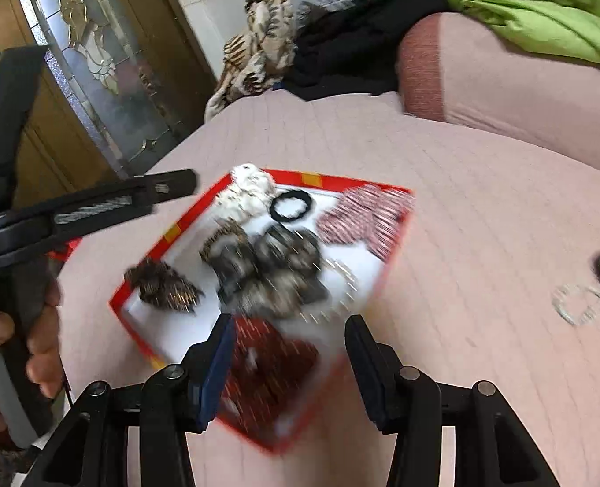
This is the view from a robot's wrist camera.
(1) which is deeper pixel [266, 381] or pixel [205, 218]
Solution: pixel [205, 218]
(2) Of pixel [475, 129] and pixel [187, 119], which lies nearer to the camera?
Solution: pixel [475, 129]
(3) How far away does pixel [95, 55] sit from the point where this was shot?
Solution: 23 in
